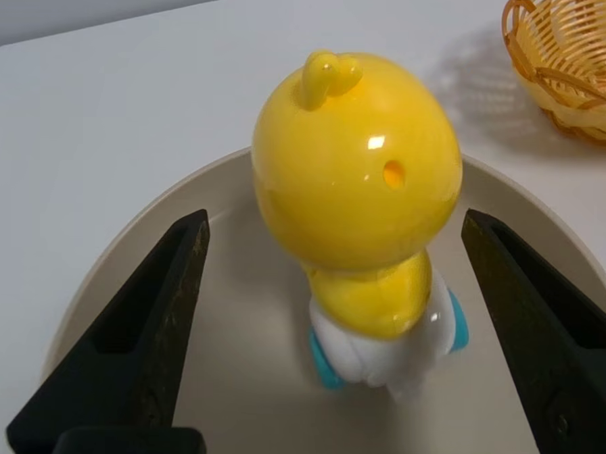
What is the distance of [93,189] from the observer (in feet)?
0.874

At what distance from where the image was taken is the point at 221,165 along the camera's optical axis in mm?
212

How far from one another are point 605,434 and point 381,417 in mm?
111

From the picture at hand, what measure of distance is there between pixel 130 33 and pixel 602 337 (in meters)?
0.387

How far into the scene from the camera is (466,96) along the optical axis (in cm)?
25.3

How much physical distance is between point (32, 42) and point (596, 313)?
1.493 ft

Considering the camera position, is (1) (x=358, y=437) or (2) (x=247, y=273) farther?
(2) (x=247, y=273)

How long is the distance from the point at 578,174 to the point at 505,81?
74 millimetres

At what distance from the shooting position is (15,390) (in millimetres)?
204

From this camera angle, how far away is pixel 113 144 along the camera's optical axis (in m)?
0.285

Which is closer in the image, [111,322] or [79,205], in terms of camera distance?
[111,322]

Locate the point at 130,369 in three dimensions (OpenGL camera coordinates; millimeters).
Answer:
(-28, -23, -71)

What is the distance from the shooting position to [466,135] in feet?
0.781

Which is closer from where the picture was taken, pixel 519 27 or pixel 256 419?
pixel 256 419

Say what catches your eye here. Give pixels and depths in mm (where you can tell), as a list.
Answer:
- duck (356, 188)
- plate (246, 392): 182 mm

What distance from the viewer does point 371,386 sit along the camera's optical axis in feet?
0.570

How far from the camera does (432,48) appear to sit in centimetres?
28.1

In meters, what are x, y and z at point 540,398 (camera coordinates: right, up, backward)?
(0.046, -0.033, -0.085)
